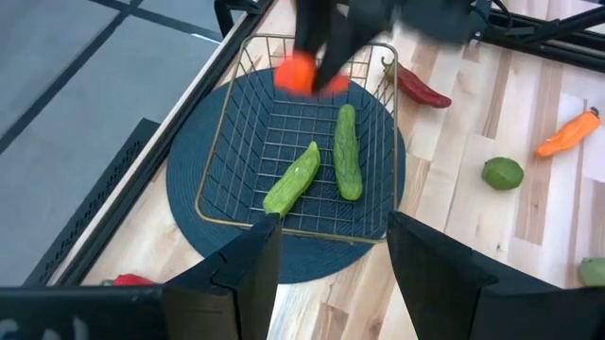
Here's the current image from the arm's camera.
the surface at (x=57, y=157) or the surface at (x=299, y=180) in front: The surface at (x=299, y=180)
depth at the surface at (x=258, y=322): 77 mm
foreground pick, the surface at (x=111, y=277) vs the surface at (x=122, y=78): The surface at (x=111, y=277)
